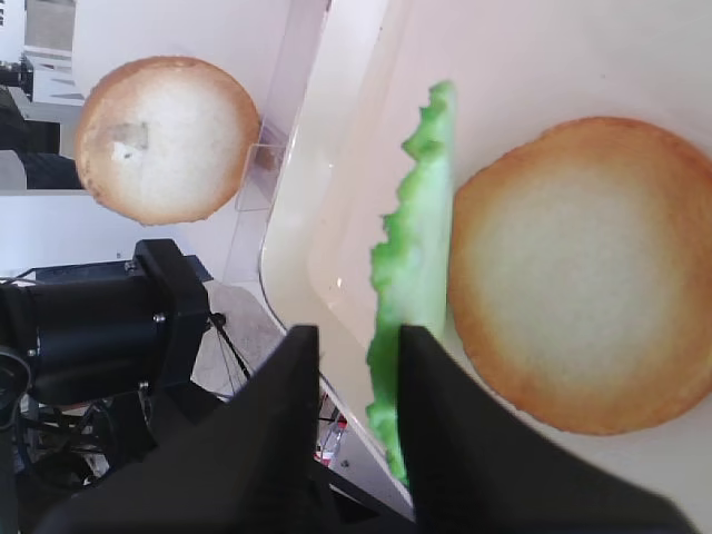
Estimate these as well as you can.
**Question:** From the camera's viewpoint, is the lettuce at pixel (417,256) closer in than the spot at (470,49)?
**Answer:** Yes

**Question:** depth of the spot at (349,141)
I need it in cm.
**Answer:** 26.9 cm

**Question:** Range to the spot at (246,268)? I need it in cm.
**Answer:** 34.8 cm

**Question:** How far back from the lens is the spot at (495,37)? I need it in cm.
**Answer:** 20.3 cm

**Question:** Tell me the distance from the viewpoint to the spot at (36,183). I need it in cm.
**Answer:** 113.5 cm

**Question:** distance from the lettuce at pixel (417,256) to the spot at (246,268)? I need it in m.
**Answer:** 0.240 m

